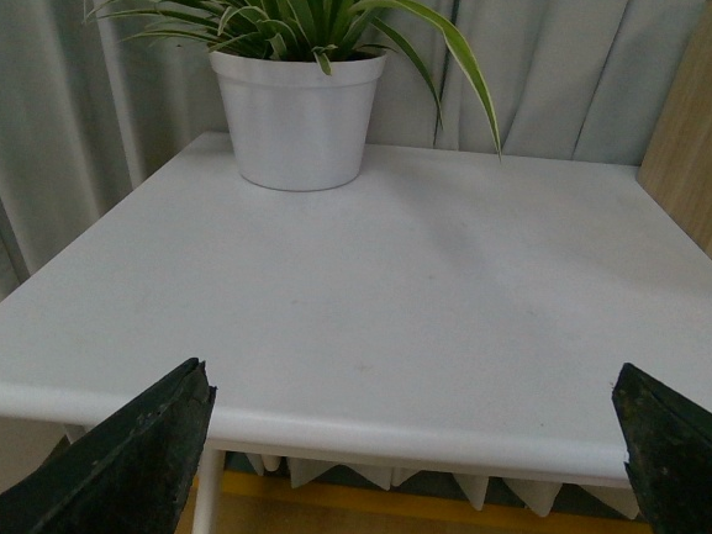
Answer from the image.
**Question:** Checking: how far is the point at (425, 75) from the point at (163, 255) in centimeters? Format: JSON
**Answer:** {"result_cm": 38.4}

**Question:** Tell me the distance from the camera to the point at (404, 236). (in centimeters) Format: JSON
**Answer:** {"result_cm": 46.2}

**Question:** At what distance from the camera does the point at (425, 75) appear in centimeters? Format: JSON
**Answer:** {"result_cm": 60.7}

**Question:** Are the camera and the point at (379, 517) separated by more than 140cm? Format: JSON
**Answer:** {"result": false}

**Question:** I want the one farther from the camera, the point at (70, 453) or the point at (628, 3). Format: JSON
**Answer:** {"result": "point at (628, 3)"}

**Question:** Work out how far the point at (333, 117) is from the camera's viewpoint. (in centimeters) Format: JSON
**Answer:** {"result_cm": 48.5}

**Question:** camera to the point at (163, 255) distance pls
(in centimeters) Format: JSON
**Answer:** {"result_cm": 41.5}

